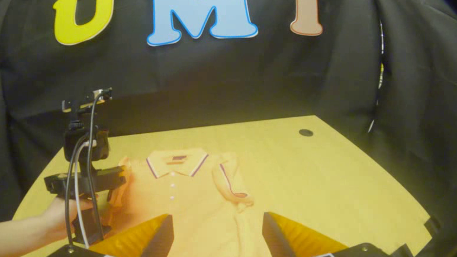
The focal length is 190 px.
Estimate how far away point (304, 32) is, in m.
0.520
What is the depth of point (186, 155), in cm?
52.7
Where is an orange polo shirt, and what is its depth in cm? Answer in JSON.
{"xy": [199, 179], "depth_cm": 44.2}
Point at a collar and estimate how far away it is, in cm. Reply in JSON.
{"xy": [176, 160], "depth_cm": 51.0}
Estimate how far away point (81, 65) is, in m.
0.488
